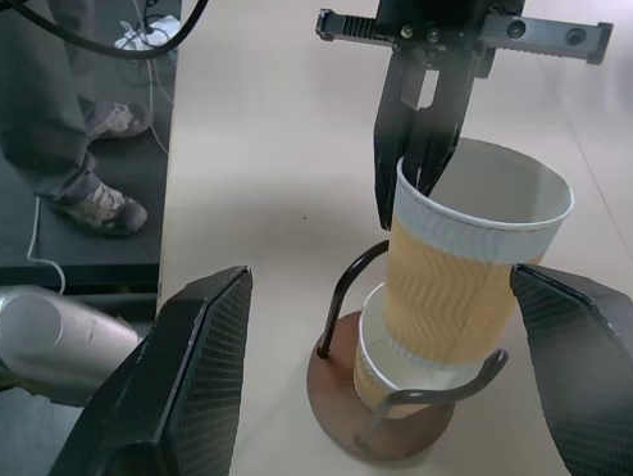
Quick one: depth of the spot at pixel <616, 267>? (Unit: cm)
42.1 cm
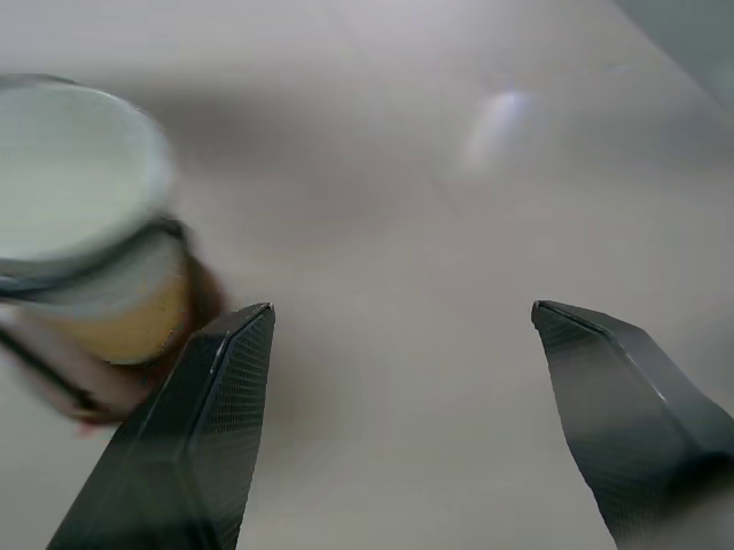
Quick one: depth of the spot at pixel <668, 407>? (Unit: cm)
6.1 cm
